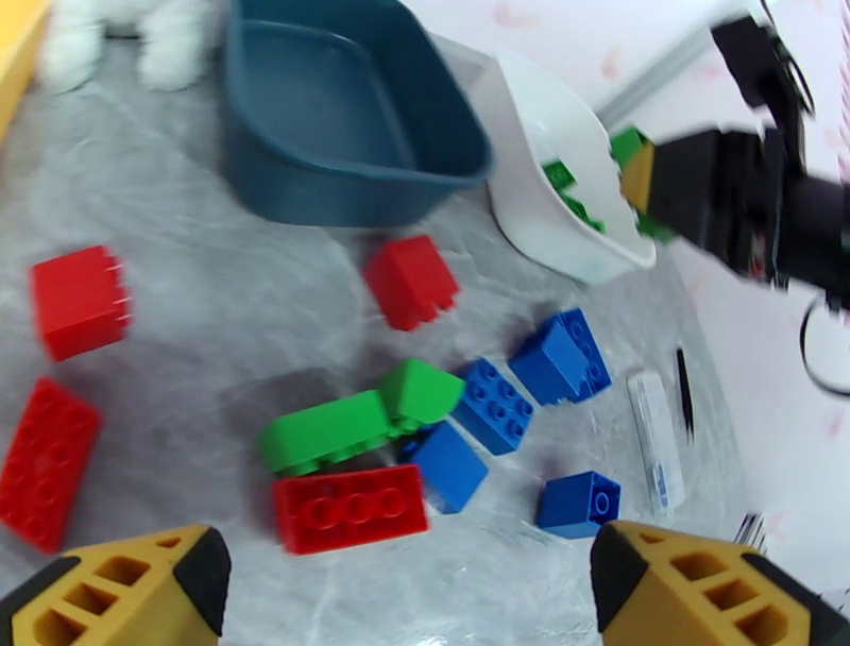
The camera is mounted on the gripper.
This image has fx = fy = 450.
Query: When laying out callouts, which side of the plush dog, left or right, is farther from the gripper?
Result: Left
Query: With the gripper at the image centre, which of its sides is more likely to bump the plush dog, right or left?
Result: Left
